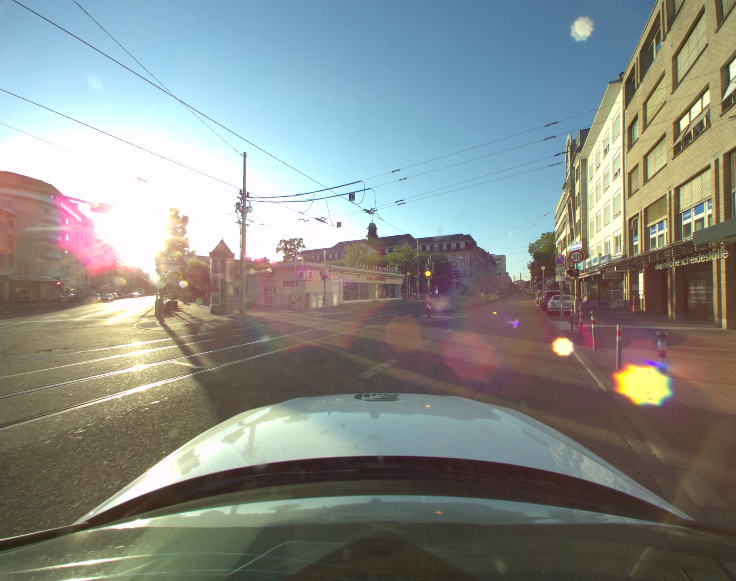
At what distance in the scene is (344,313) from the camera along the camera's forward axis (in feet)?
57.5

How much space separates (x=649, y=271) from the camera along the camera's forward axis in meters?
16.4

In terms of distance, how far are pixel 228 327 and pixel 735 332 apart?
56.9 ft

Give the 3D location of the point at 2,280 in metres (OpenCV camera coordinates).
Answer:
(-43.96, -0.92, 32.70)

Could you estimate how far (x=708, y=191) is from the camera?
10819mm

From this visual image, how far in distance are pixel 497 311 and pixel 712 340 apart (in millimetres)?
11952

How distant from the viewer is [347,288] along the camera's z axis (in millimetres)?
36128

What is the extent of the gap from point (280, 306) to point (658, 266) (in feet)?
85.9

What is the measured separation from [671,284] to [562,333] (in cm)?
928

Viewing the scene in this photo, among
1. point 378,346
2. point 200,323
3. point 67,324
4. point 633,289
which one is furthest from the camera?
point 633,289

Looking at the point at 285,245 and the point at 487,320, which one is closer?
the point at 487,320

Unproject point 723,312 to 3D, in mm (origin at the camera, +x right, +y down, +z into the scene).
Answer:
(12715, 832, 9997)

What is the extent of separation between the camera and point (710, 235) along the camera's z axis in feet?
25.2

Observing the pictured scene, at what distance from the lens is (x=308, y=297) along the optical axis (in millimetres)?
24121

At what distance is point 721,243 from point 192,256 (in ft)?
101

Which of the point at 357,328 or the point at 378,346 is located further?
the point at 357,328

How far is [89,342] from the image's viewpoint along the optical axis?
794cm

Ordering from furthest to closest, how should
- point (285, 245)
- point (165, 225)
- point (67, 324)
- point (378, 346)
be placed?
point (285, 245) → point (165, 225) → point (67, 324) → point (378, 346)

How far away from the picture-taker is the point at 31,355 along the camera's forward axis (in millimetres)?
6404

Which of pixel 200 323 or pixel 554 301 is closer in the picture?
pixel 200 323

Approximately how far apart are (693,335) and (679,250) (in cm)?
768

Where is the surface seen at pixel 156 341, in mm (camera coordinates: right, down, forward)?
(-6212, 1488, 7905)

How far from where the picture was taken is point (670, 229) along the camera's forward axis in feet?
44.7
